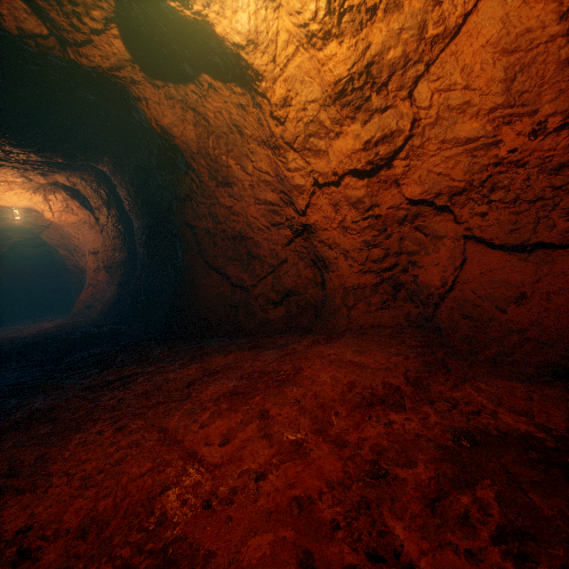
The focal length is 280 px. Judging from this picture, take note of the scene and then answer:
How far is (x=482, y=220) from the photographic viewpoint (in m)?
3.25

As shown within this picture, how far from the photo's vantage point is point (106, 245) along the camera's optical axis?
9.62 m

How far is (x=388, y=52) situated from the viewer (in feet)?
10.4

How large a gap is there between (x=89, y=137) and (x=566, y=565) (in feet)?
31.0

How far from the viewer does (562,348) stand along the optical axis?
95.8 inches

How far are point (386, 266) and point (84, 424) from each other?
3.98 meters

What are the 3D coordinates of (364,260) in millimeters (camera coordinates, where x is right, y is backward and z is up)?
(1171, -4141, 343)

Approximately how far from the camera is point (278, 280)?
516 cm

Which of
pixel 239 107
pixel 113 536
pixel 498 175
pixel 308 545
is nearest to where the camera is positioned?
pixel 308 545

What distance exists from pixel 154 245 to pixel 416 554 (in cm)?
784

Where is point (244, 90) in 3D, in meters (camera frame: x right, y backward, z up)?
(-0.59, -4.14, 2.83)

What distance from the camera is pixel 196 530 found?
1.43 meters

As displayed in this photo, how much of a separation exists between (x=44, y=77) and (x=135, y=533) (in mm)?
7144

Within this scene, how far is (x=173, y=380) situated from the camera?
132 inches

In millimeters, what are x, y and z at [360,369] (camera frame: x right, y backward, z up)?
(727, -2721, -812)

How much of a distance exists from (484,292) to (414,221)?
125cm

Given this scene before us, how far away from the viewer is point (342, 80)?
3312 mm

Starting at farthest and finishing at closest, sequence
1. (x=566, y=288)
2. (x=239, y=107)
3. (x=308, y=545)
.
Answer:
(x=239, y=107) > (x=566, y=288) > (x=308, y=545)

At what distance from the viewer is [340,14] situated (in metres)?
2.92

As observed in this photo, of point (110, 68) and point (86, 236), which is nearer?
point (110, 68)

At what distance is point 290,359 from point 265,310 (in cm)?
192

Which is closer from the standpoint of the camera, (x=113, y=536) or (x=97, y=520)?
(x=113, y=536)

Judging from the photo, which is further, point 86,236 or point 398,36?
point 86,236
